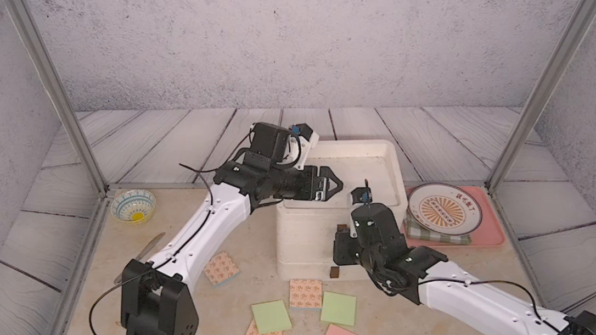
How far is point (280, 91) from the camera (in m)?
1.057
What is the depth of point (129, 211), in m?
1.166
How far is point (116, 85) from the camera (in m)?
1.034
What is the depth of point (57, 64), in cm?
98.6
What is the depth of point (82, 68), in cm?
99.9
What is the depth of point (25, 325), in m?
0.905
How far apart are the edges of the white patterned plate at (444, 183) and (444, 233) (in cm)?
16.1
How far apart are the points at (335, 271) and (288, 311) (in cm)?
14.6
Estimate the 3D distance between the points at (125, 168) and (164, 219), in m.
0.216
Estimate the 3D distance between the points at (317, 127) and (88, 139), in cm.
63.4
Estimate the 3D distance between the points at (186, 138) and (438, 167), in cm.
74.3
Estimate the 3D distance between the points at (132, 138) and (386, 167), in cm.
69.3
